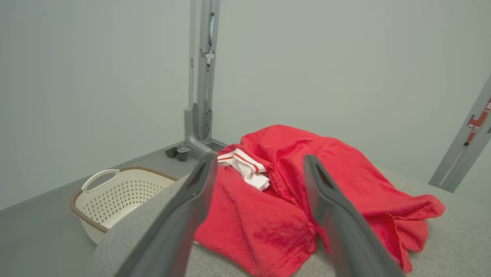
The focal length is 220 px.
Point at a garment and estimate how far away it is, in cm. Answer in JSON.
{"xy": [260, 229], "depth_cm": 24.5}
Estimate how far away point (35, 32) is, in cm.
48.9
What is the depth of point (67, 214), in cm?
65.5
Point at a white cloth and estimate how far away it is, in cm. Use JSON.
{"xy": [250, 168], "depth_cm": 30.6}
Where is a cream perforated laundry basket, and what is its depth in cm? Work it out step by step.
Location: (102, 204)
Opposite edges: (81, 221), (145, 168)
Span in pixels = sqrt((145 - 81)^2 + (221 - 168)^2) = 83 px
Real span: about 24.1 cm
Distance = focal length * real span / span in pixels = 220 * 24.1 / 83 = 63.9 cm
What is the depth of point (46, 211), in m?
0.653
